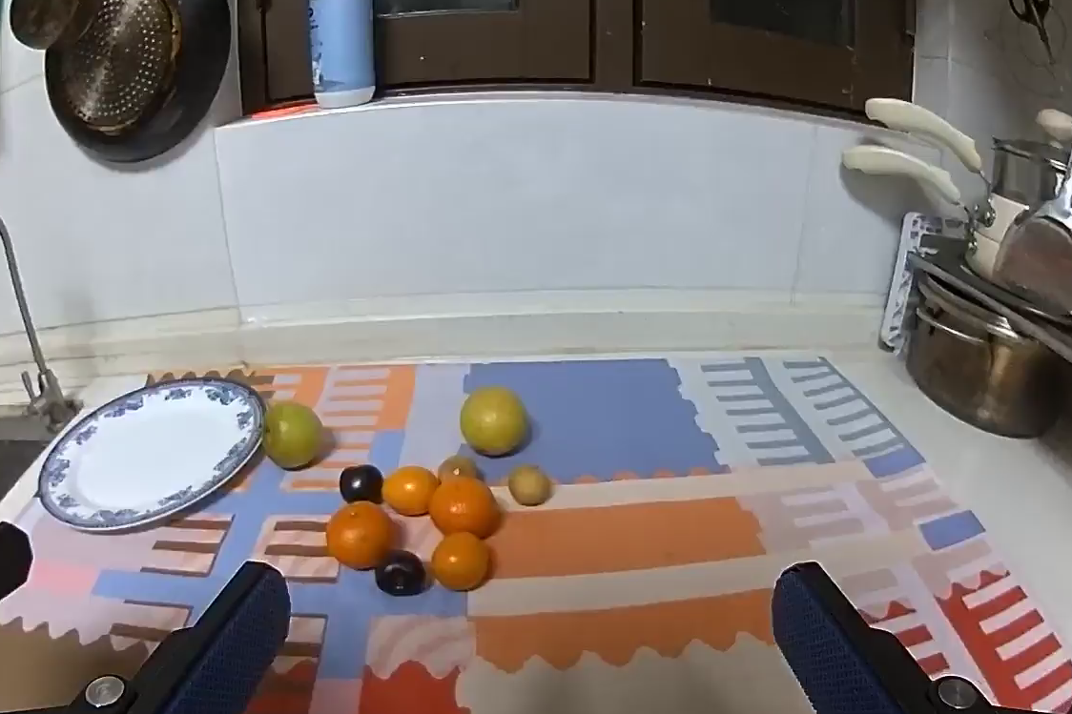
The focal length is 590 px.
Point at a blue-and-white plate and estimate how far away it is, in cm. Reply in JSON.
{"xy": [148, 456], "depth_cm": 41.4}
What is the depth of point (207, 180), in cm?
48.2
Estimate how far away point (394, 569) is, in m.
0.30
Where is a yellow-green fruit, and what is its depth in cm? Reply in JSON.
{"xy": [492, 420], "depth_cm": 41.0}
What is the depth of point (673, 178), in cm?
52.1
